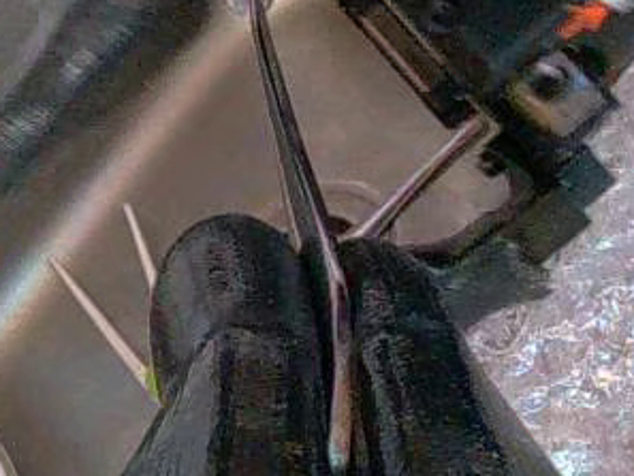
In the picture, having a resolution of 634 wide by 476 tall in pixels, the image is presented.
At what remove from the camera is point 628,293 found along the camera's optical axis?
0.572 feet

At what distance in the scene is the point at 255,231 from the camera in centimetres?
9.5

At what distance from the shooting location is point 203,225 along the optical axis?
0.099 m

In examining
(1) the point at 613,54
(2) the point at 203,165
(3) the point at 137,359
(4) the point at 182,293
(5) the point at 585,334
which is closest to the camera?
(4) the point at 182,293

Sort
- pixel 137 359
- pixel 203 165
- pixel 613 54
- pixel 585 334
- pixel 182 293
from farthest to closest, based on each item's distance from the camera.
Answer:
pixel 203 165, pixel 137 359, pixel 585 334, pixel 613 54, pixel 182 293

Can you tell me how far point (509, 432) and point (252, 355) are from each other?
2.1cm

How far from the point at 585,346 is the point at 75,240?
0.370 m

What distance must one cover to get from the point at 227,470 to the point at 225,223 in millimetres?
41

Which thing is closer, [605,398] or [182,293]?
[182,293]

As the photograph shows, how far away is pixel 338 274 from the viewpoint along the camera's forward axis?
90mm

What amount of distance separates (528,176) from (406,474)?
10.0 cm

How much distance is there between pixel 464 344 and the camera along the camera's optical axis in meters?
0.078

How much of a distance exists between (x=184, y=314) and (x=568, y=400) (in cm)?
10.3

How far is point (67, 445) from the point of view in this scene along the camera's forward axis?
1.355 feet

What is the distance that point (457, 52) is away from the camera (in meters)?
0.123

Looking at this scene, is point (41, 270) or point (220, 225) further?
point (41, 270)

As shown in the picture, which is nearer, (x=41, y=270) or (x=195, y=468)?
(x=195, y=468)

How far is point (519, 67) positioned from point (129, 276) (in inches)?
14.64

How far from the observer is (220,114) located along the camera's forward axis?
522mm

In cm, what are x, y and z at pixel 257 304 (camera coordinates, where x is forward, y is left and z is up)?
(8.0, 0.6, -0.6)

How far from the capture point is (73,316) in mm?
464

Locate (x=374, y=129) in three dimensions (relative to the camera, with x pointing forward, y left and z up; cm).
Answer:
(48.0, -3.2, 6.0)

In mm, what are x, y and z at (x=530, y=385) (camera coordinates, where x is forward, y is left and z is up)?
(169, -41, -29)
